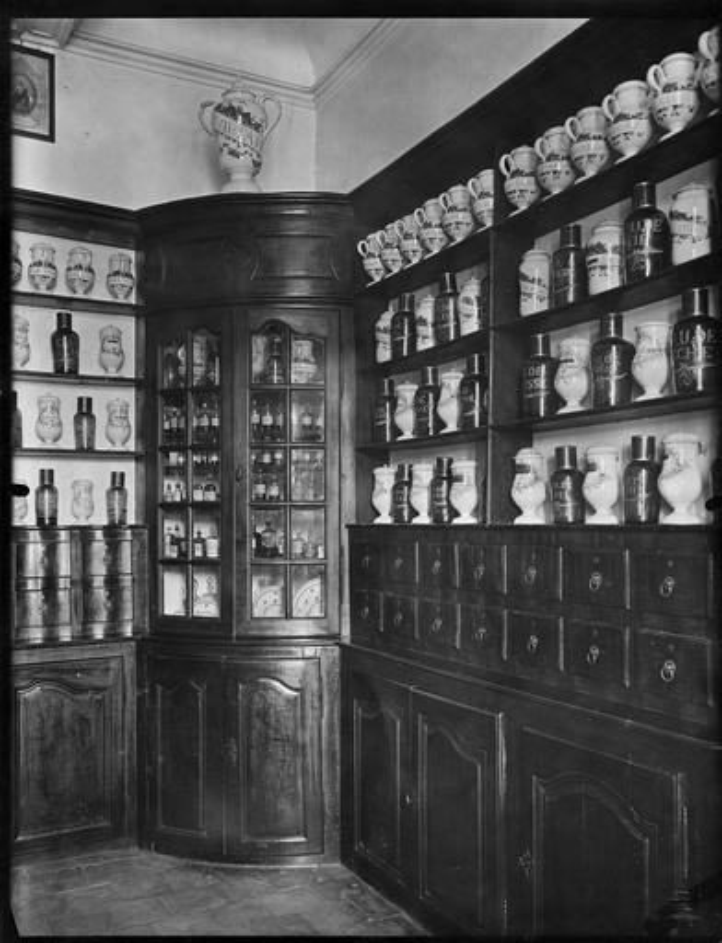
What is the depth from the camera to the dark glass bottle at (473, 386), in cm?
282.4
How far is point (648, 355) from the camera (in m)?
2.219
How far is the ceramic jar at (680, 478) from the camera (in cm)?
207.4
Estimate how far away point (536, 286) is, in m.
2.613
